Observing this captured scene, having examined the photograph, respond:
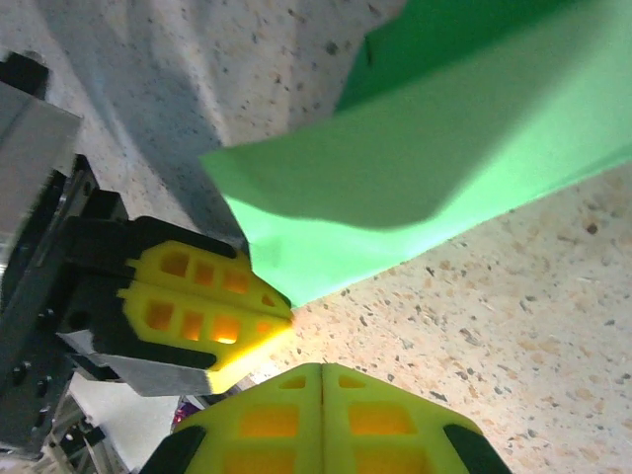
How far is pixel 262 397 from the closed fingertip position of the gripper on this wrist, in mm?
23

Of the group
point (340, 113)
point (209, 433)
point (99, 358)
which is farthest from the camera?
point (99, 358)

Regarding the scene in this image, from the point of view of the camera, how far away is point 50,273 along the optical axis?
12.1 centimetres

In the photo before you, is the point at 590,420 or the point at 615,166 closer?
the point at 615,166

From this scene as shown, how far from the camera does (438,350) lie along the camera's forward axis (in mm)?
119

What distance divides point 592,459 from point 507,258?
0.189 feet

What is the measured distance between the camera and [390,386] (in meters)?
0.077

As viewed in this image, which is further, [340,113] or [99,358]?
[99,358]

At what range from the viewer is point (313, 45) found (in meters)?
0.108

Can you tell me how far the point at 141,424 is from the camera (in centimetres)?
43.6

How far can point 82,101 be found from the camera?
0.736 feet

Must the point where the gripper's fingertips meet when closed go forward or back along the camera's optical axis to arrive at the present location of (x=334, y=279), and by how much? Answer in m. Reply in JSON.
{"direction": "forward", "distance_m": 0.028}

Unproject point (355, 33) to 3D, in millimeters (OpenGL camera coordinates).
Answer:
(10, 53, -98)

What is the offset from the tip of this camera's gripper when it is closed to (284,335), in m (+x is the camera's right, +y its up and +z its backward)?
(-0.014, -0.003, -0.060)

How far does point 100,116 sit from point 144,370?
15.7 centimetres

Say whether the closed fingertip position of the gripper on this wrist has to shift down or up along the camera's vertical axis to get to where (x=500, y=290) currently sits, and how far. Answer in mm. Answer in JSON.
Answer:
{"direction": "up", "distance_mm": 22}

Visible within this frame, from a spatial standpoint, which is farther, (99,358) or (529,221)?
(99,358)

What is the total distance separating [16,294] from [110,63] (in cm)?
12.6

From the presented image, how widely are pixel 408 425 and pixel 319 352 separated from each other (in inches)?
3.77

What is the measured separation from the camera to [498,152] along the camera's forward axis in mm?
80

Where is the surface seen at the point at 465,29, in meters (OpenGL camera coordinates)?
(0.031, 0.045, -0.081)

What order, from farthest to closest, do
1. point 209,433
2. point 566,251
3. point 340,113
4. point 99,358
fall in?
point 99,358 → point 340,113 → point 566,251 → point 209,433

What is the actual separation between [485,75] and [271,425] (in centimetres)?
8.1

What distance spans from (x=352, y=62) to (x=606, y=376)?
0.099m

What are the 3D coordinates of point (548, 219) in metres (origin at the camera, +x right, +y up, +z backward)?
(0.051, 0.005, -0.085)

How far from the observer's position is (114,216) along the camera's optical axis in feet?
0.551

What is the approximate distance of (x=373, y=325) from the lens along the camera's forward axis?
0.437ft
